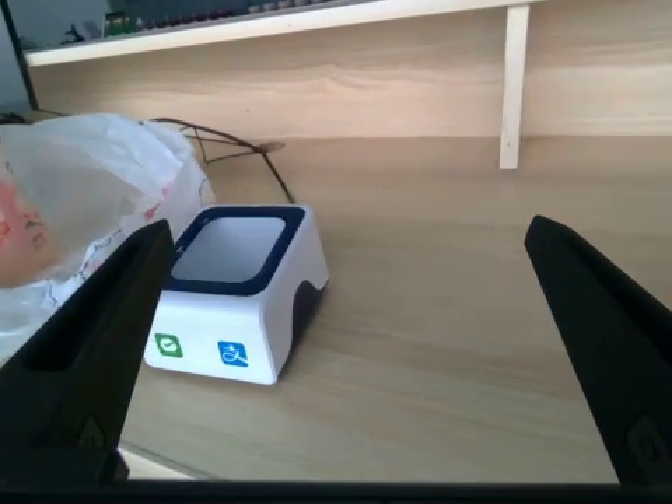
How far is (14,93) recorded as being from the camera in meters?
0.682

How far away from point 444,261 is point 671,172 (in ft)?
0.807

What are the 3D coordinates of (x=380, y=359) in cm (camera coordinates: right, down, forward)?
(2.7, 6.8, 29.2)

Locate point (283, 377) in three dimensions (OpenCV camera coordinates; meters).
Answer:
(-0.034, 0.080, 0.289)

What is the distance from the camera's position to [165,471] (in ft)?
0.815

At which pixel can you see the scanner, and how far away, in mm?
(240, 293), 263 mm

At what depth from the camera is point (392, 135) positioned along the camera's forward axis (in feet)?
2.097

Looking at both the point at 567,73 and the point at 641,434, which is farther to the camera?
the point at 567,73

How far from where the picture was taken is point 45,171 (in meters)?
0.476

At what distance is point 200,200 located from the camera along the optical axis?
1.429 feet

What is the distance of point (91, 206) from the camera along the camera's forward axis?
52.7cm

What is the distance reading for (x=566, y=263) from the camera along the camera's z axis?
0.352 ft

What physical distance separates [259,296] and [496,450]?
0.480 ft

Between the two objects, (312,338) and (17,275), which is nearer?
(312,338)

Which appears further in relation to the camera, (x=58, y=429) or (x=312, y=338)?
(x=312, y=338)

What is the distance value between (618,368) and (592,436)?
173 millimetres

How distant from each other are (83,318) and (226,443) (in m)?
0.195

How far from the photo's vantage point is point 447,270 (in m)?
0.361
